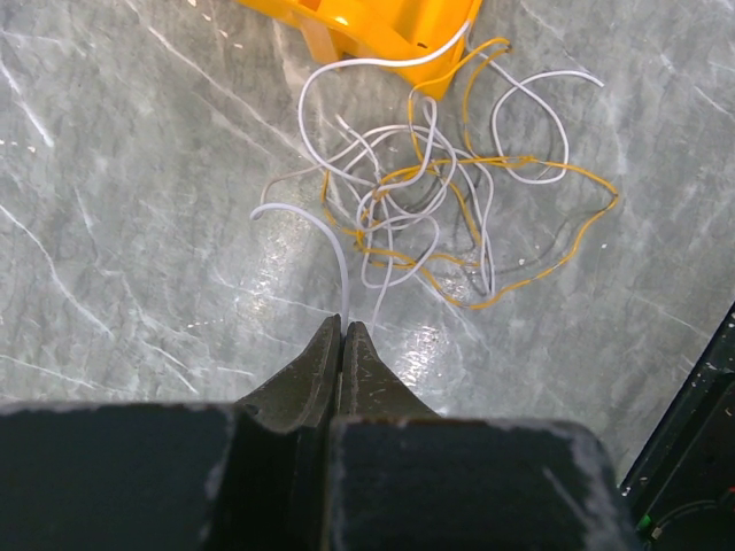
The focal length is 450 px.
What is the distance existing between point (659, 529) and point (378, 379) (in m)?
0.258

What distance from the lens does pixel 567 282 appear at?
0.791ft

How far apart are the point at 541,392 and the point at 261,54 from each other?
0.233 meters

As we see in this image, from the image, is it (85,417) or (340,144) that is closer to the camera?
(85,417)

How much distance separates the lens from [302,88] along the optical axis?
0.222 metres

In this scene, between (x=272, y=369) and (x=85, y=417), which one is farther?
(x=272, y=369)

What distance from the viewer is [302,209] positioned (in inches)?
9.22

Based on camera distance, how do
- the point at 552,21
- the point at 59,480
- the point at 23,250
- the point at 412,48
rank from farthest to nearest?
the point at 23,250, the point at 552,21, the point at 412,48, the point at 59,480

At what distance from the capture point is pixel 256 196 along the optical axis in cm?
23.3

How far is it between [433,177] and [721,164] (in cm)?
14.9

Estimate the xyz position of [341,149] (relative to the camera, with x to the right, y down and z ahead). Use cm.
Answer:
(-1.2, -6.5, 22.8)

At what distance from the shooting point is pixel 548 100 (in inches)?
8.78

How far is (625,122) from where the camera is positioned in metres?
0.225

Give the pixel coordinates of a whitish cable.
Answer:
(330, 234)

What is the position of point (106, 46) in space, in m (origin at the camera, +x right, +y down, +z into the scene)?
(-0.128, -0.114, 0.219)

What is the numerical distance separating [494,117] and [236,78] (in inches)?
5.13

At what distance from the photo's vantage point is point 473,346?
0.814 ft

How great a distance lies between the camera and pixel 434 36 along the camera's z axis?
0.584 ft
